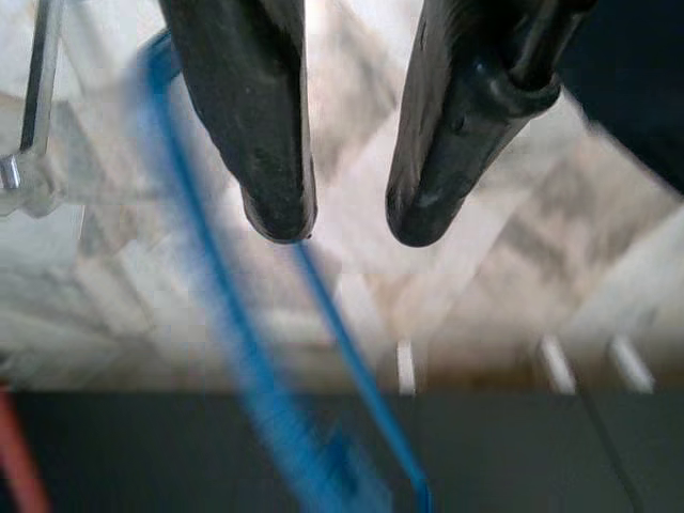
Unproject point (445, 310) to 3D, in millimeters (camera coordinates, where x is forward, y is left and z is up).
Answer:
(1096, -259, -119)

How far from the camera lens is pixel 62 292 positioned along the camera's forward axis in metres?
1.100

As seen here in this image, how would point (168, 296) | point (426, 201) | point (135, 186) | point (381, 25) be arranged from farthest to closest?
point (168, 296), point (135, 186), point (381, 25), point (426, 201)

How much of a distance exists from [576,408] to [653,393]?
18.1 cm

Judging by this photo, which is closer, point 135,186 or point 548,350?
point 135,186

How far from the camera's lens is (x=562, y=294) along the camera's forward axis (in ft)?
3.428

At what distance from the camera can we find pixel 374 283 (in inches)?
40.97

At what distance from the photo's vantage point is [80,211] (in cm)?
93.3

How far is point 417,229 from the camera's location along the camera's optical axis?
0.301 feet

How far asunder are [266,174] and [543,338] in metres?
1.235

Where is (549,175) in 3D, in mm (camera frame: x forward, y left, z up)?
(847, -408, 174)

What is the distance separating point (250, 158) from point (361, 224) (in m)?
0.869

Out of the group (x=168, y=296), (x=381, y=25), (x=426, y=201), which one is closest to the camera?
(x=426, y=201)

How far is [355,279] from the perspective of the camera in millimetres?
1034

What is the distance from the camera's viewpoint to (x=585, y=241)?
94.2 centimetres

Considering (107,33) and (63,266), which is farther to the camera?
(63,266)

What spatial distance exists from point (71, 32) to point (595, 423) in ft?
4.012

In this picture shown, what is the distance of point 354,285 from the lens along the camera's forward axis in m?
1.048

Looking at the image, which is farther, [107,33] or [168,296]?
[168,296]

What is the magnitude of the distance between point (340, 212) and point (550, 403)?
2.008ft

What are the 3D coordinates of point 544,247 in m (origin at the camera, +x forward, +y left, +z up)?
(0.952, -0.447, 0.036)

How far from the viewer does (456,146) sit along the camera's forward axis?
0.212 feet

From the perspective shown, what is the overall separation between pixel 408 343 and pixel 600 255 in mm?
514
